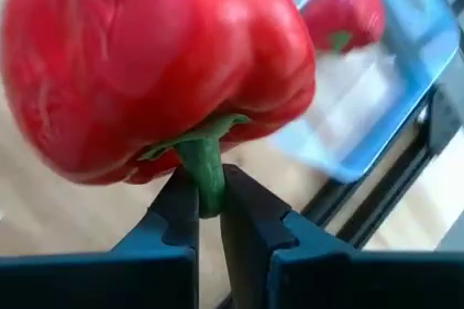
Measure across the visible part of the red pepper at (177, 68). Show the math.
True size ≈ 8.0 cm
Edge pixels: (0, 68), (313, 68)
Size in the image = 313 − 0 = 313 px
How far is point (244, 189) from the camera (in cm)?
8.6
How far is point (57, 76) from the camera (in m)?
0.08
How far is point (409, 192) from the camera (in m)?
0.43
